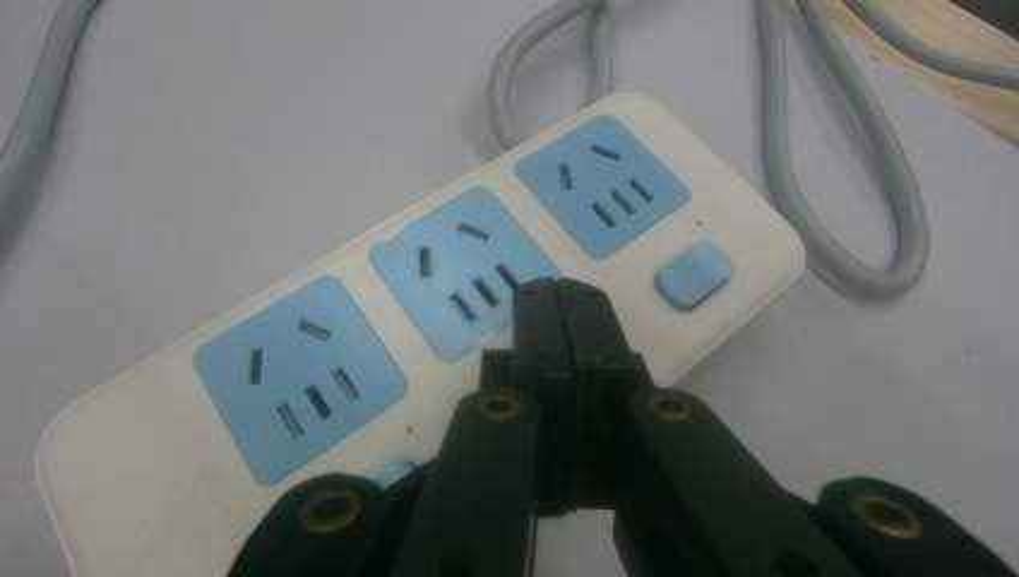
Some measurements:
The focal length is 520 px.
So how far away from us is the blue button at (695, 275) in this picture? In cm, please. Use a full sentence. The blue button at (695, 275) is at a depth of 12.2 centimeters.
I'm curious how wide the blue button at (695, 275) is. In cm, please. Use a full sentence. The breadth of the blue button at (695, 275) is about 1.2 centimeters.
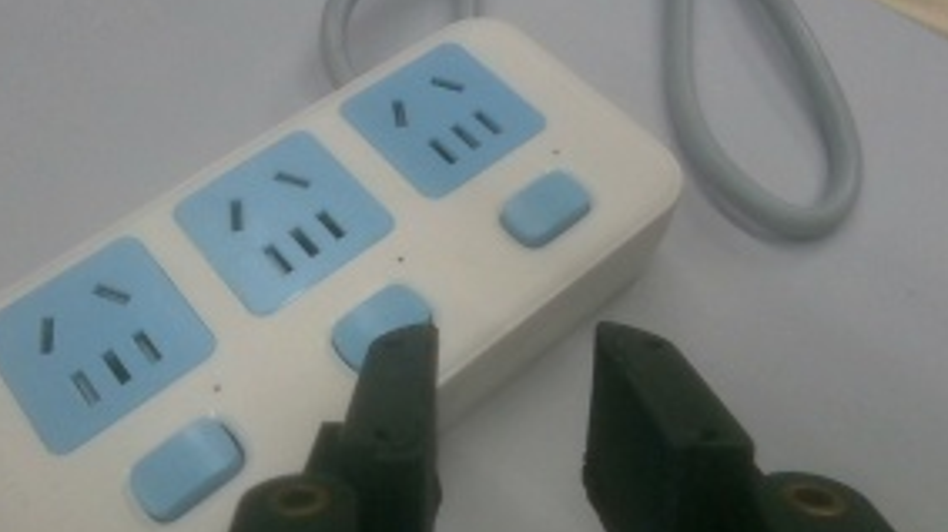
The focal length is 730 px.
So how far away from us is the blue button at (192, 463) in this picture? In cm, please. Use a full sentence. The blue button at (192, 463) is at a depth of 12.4 centimeters.
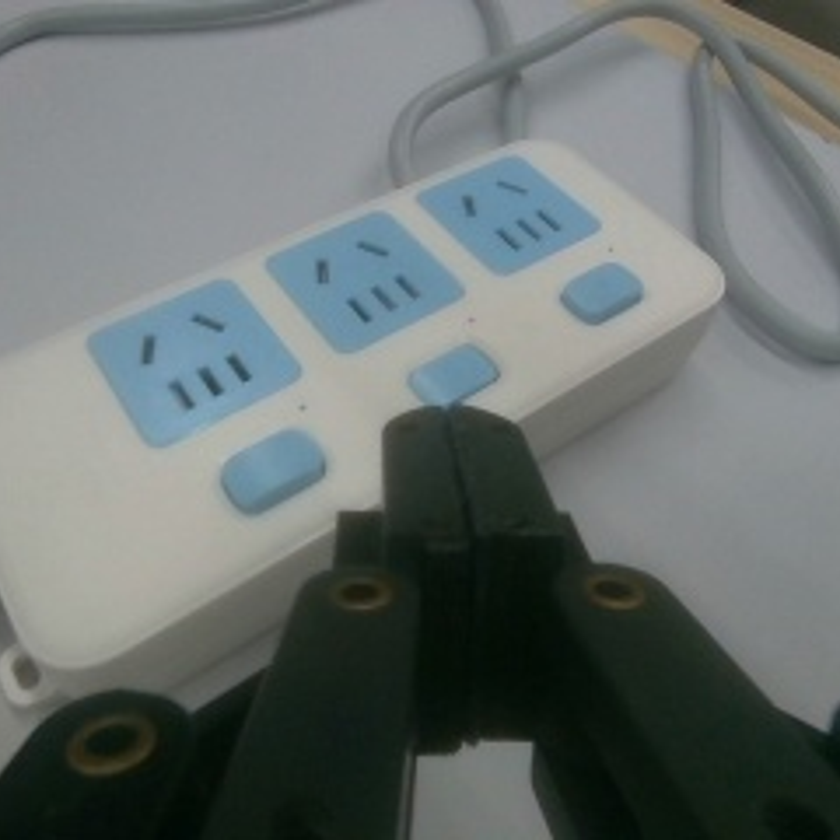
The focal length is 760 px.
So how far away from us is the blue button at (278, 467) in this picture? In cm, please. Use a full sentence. The blue button at (278, 467) is at a depth of 14.0 centimeters.
